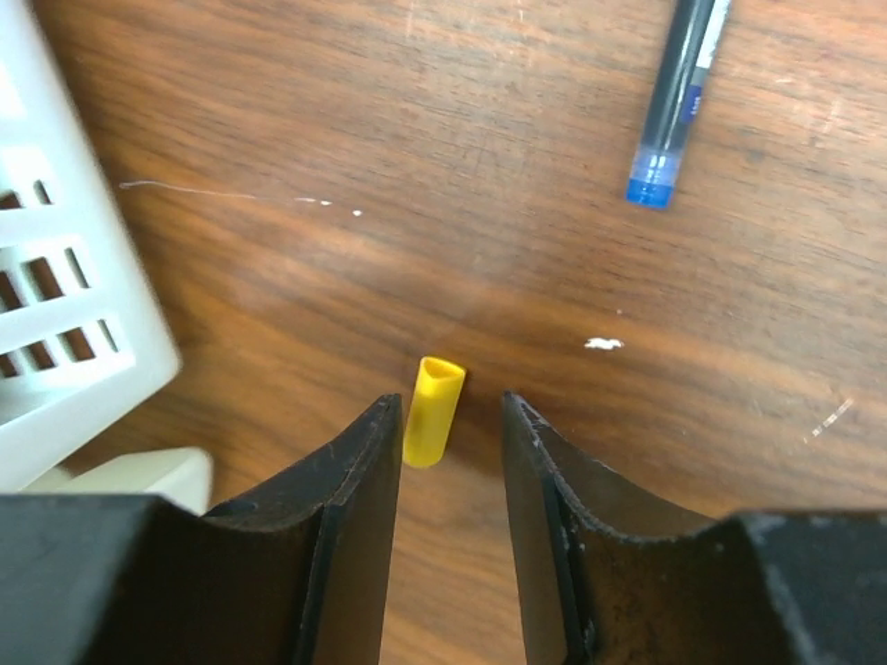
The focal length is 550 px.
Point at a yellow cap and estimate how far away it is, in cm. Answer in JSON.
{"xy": [438, 381], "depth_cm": 14.7}
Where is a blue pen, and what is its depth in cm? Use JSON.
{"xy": [697, 24], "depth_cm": 10.4}
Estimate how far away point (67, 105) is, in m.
0.149
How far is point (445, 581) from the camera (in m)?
0.181
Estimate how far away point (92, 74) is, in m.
0.157
